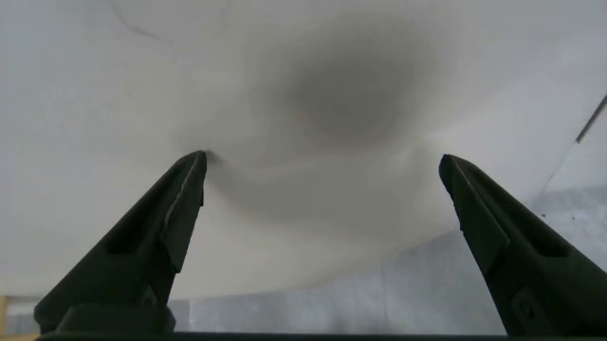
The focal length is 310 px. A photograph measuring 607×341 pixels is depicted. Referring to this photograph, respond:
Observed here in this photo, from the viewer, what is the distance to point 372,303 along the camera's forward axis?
64.2 cm

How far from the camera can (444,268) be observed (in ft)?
1.929

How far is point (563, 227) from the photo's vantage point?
52.4 centimetres

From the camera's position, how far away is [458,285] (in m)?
0.571

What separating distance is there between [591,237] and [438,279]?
0.247 metres

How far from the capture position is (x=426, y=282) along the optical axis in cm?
59.8

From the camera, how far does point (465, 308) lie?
55.9cm

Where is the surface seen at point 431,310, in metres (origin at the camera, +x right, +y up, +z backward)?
(0.246, -0.269, -0.585)

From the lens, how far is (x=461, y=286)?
56.9 cm

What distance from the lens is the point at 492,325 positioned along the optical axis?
53.8 cm

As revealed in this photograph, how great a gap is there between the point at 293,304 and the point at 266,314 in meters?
0.085

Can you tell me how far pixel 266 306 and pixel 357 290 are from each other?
24.7 centimetres

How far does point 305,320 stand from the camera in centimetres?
70.8

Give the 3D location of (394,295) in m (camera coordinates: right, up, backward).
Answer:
(0.186, -0.256, -0.623)

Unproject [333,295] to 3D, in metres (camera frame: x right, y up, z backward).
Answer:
(0.070, -0.282, -0.689)
